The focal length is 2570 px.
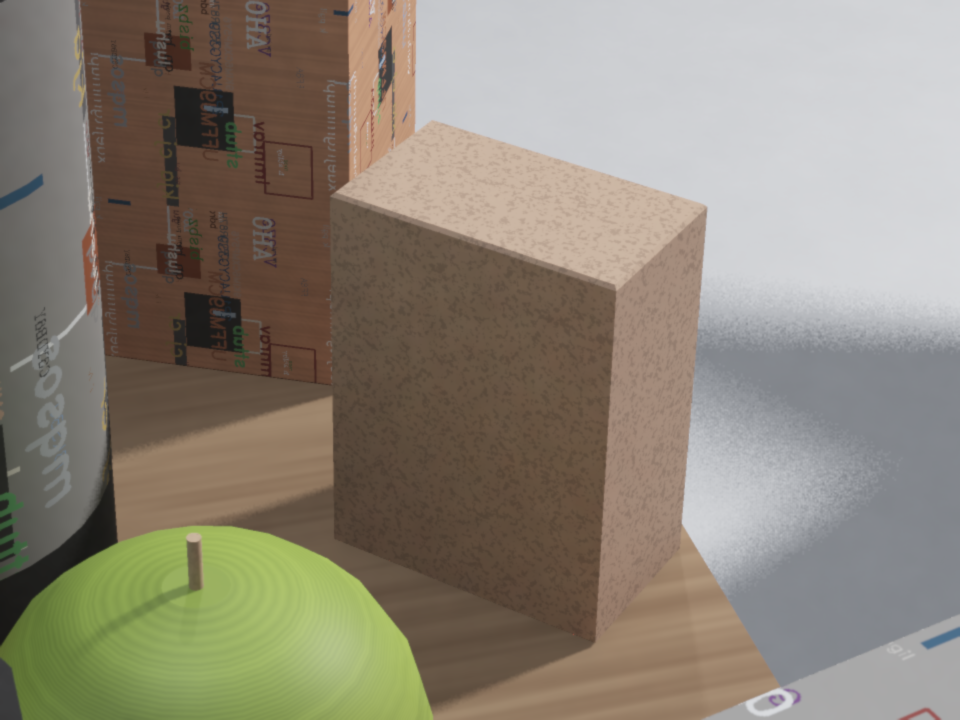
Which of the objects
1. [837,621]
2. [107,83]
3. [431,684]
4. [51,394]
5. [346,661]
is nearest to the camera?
[346,661]

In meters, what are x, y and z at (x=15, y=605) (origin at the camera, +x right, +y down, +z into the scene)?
(-0.088, 0.047, 0.487)

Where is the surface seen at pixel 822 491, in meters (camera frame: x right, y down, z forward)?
(0.222, 0.085, 1.660)

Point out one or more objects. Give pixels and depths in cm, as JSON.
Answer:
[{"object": "box", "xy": [513, 373], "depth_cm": 50.7}]

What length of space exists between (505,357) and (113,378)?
0.138 m

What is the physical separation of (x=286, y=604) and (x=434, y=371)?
4.00 inches

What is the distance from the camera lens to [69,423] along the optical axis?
481 mm

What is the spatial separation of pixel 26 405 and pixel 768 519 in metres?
1.200

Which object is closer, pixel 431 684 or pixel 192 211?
pixel 431 684

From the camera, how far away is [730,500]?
1.650m

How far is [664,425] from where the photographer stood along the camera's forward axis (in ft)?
1.728

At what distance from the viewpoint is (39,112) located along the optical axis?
0.443 meters

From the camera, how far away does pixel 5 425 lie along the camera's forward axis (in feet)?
1.525

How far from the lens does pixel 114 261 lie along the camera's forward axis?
1.970 feet

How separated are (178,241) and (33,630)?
179mm

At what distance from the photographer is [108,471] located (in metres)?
0.507

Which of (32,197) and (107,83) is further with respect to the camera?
(107,83)

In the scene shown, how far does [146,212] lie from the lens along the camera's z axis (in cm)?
59.1
